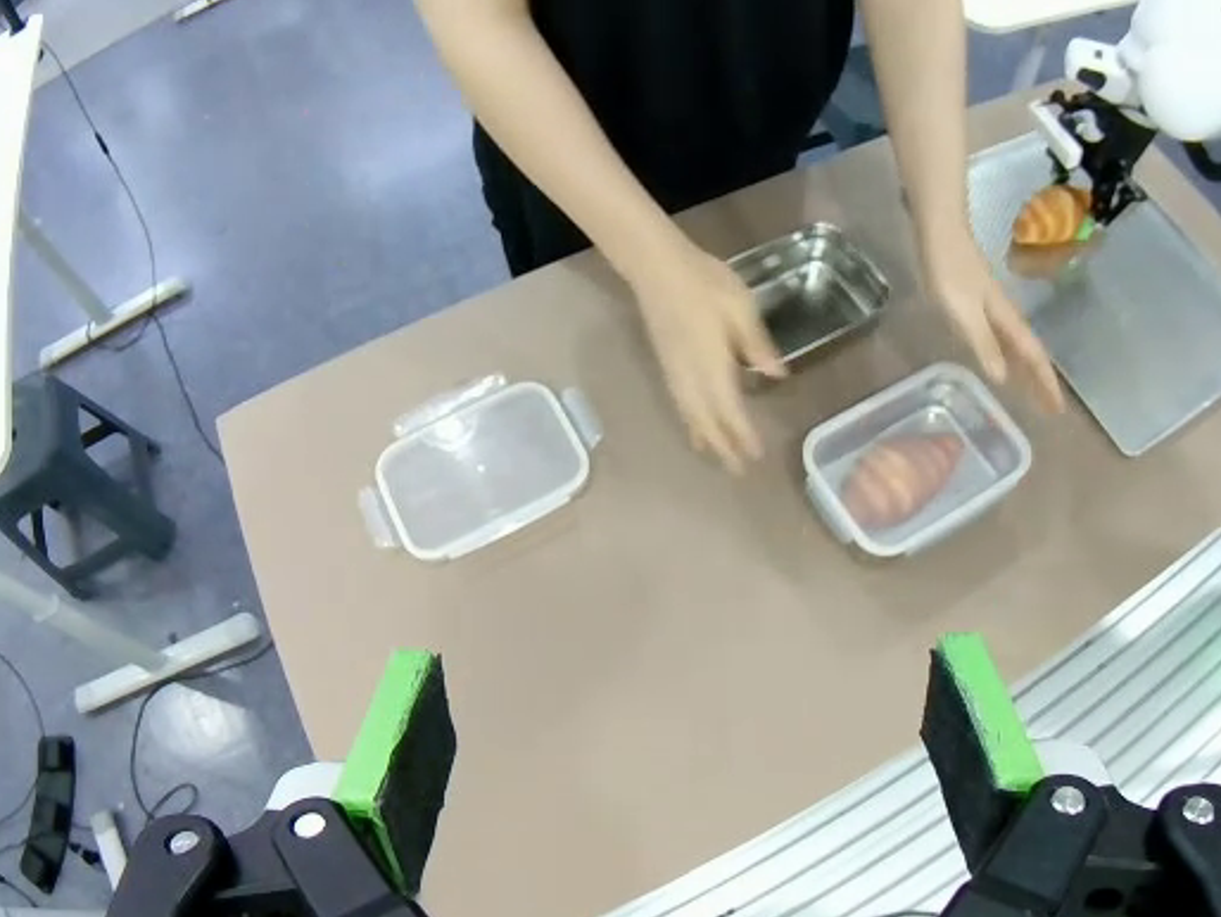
**Teleop here, how wide is the bread @ (891, 483) so I can set the jaws?
(A) 14 cm
(B) 7 cm**
(B)

